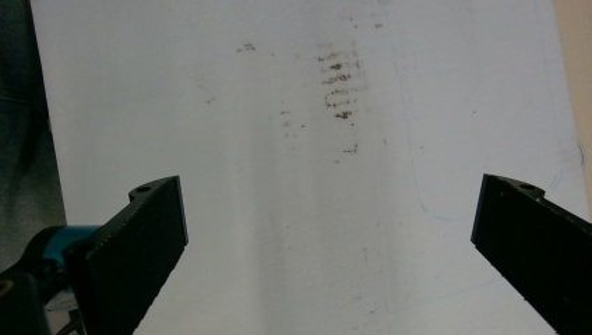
pixel (101,150) depth from viewpoint:
9 inches.
pixel (374,318) depth from viewpoint:
11 inches.
pixel (582,182) depth from viewpoint:
13 inches.
pixel (101,179) depth from viewpoint:
9 inches.
pixel (485,136) depth from viewpoint:
12 inches.
